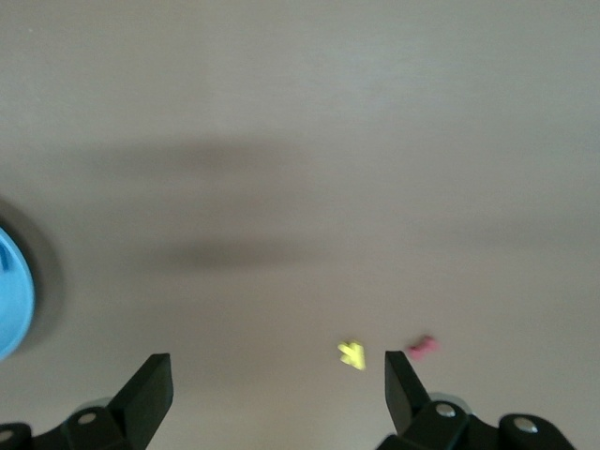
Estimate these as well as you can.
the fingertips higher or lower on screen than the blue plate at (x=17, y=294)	lower
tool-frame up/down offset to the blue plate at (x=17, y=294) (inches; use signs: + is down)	1.4
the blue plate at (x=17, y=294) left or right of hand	left
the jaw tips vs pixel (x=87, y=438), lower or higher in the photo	higher
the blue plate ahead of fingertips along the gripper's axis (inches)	8.2
